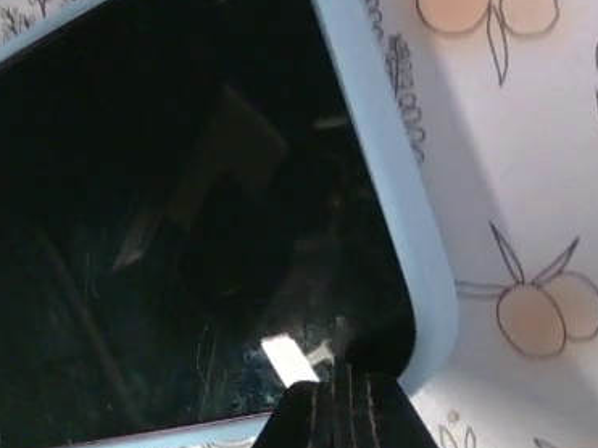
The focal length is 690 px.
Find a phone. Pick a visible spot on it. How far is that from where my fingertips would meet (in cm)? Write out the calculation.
Where the fingertips would meet: pixel (349, 415), depth ~ 9.5 cm
Phone: pixel (134, 236), depth ~ 11.6 cm
Ahead = object depth - fingertip depth = 11.6 - 9.5 = 2.1 cm
Right of the fingertips ~ -3.5 cm
Down from the fingertips ~ -2.3 cm
Distance = sqrt(ahead**2 + right**2 + down**2) = sqrt(2.1**2 + (-3.5)**2 + (-2.3)**2) = 4.7 cm
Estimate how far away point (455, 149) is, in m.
0.101
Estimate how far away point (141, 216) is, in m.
0.115
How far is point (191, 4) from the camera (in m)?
0.108
